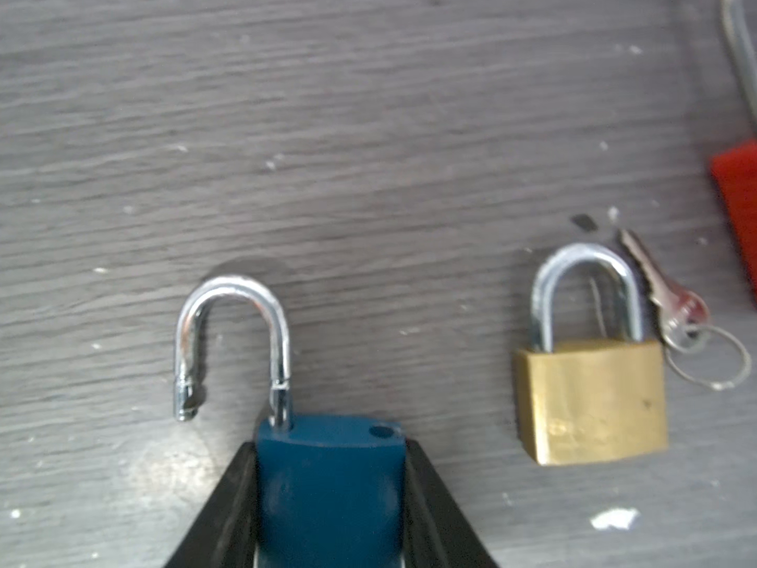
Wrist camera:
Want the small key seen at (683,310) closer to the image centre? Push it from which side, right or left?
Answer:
Right.
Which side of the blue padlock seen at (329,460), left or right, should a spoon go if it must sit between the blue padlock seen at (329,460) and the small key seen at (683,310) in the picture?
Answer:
Right.
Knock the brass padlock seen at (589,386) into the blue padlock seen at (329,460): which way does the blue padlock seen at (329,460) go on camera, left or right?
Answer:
Left.
